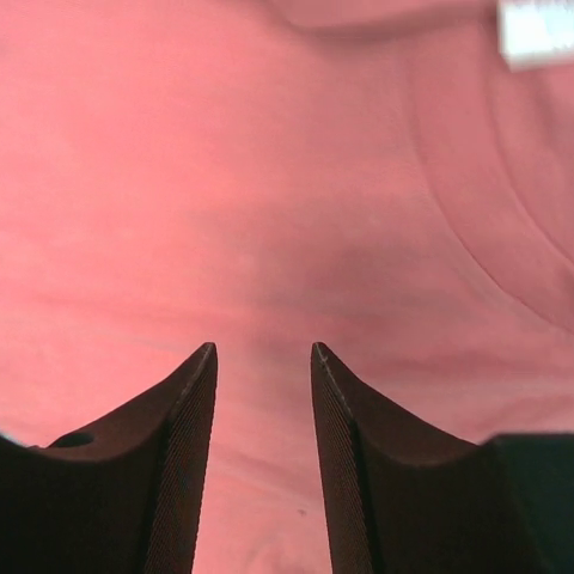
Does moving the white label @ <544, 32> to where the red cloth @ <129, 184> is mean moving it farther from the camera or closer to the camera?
farther

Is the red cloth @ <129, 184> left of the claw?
yes

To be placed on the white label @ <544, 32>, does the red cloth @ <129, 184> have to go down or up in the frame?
up

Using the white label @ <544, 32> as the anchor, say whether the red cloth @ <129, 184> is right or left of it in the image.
left

